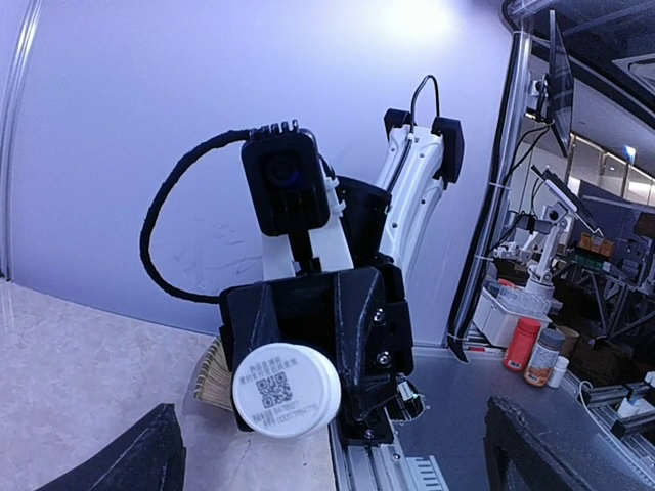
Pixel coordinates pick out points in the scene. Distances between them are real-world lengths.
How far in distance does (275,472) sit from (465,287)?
20.36 inches

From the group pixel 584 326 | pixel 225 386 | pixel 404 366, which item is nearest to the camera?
pixel 404 366

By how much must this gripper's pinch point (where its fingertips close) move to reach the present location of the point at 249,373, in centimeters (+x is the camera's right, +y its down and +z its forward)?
(-2.2, -1.8, -0.8)

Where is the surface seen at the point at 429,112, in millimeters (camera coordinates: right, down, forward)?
(186, -248, 623)

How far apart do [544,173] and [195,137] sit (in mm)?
638

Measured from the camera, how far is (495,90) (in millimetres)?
624

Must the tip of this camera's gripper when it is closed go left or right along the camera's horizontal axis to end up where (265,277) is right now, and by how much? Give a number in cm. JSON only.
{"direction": "left", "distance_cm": 3.7}

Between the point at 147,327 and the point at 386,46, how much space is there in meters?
0.654

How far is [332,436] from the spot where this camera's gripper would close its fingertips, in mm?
367

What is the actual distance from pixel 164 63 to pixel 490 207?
0.675 m

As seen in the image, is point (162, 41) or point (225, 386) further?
point (162, 41)

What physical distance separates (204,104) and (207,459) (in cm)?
55.2

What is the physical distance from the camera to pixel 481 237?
26.41 inches

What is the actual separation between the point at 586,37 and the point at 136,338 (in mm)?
4045

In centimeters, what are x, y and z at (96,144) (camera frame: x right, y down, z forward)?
(-44.4, -19.4, 57.6)

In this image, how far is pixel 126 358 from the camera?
459 millimetres

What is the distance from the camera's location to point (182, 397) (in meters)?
0.415

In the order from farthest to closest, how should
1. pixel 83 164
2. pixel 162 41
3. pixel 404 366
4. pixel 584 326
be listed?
pixel 584 326 → pixel 83 164 → pixel 162 41 → pixel 404 366

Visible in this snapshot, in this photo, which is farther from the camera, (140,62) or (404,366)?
(140,62)

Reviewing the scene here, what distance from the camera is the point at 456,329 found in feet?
2.328

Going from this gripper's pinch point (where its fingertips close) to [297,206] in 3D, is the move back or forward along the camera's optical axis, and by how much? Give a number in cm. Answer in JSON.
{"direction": "forward", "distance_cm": 7.5}

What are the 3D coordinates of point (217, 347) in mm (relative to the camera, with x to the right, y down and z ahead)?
(-165, 150, 504)

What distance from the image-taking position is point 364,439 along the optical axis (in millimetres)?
399

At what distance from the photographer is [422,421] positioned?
1.515ft

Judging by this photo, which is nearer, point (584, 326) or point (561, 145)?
point (561, 145)

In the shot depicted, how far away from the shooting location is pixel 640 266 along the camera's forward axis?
8.704 feet

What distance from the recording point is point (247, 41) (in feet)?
1.848
